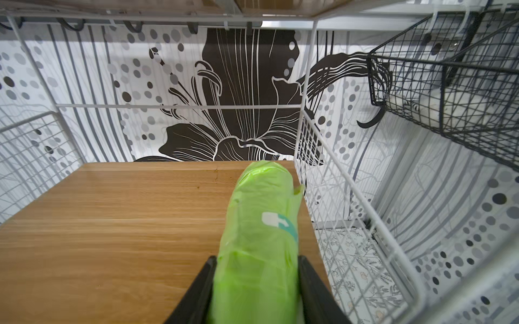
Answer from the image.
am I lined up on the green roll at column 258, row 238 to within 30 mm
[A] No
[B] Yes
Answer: [B]
